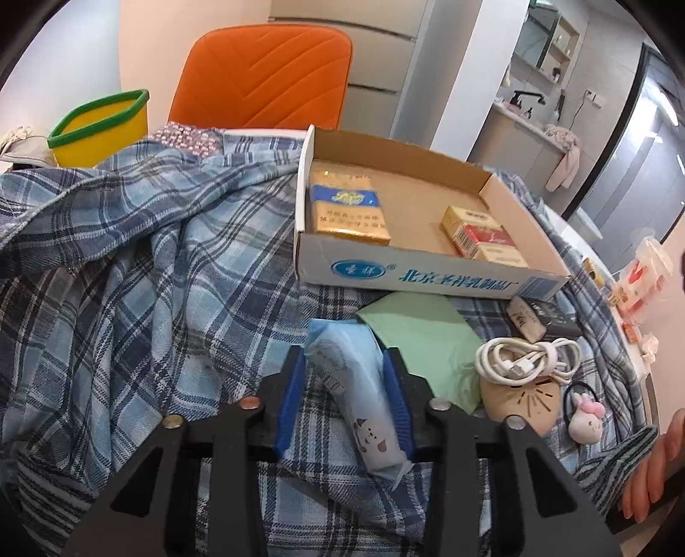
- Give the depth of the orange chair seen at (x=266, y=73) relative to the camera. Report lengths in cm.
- Its depth is about 32.5cm.
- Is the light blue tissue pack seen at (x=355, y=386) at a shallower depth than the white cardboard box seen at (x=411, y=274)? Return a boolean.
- true
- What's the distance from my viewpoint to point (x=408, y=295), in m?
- About 0.175m from the camera.
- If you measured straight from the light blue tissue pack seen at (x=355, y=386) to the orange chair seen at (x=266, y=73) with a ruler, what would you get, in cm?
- Estimated: 47.7cm.
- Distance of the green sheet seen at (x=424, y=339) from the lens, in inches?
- 6.2in or so.
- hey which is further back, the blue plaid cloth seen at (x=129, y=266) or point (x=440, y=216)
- Point (x=440, y=216) is more distant.
